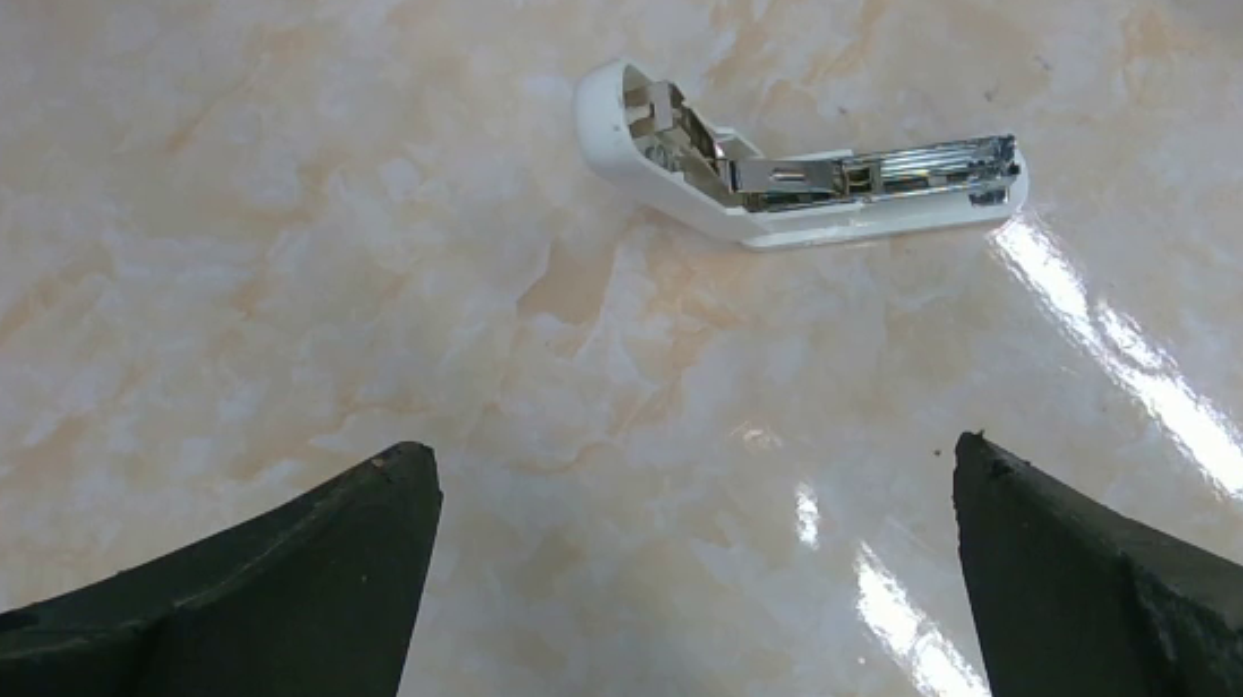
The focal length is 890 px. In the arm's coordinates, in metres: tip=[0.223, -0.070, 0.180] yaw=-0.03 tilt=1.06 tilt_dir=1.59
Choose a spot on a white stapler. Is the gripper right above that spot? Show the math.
White stapler: at (798, 179)
Spot straight below the gripper: (739, 491)
Gap right in the picture ≈ 0.022 m
Gap up in the picture ≈ 0.099 m
Picture right, in the arm's axes = (cos(yaw), sin(yaw)) = (cos(-0.03), sin(-0.03)) = (1.000, -0.030)
Picture up, in the arm's axes = (-sin(yaw), cos(yaw)) = (0.030, 1.000)
Move = gap right · picture right + gap up · picture up = 0.022 · (1.000, -0.030) + 0.099 · (0.030, 1.000) = (0.025, 0.098) m
New position = tip + move = (0.223, -0.070) + (0.025, 0.098) = (0.248, 0.028) m
Length of the move = √(0.025² + 0.098²) = 0.101 m
Lined up (within 0.02 m)? 0.101 ≥ 0.02, so no
